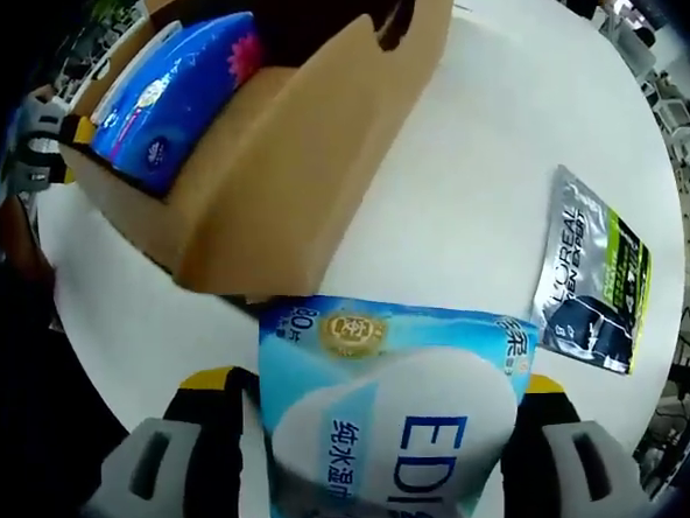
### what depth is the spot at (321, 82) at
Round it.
Approximately 0.04 meters.

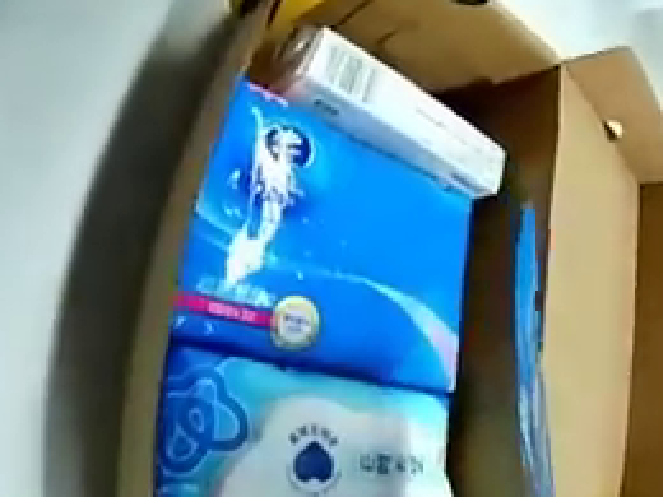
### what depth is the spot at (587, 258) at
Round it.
Approximately 0.27 meters.

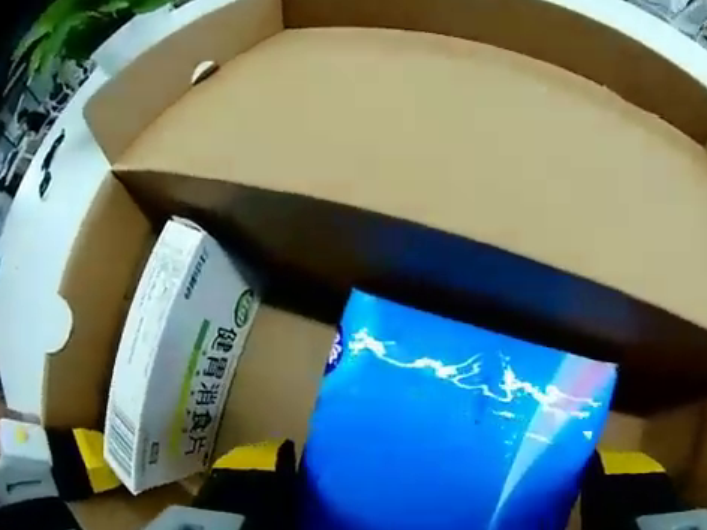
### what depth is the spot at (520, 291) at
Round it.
Approximately 0.08 meters.

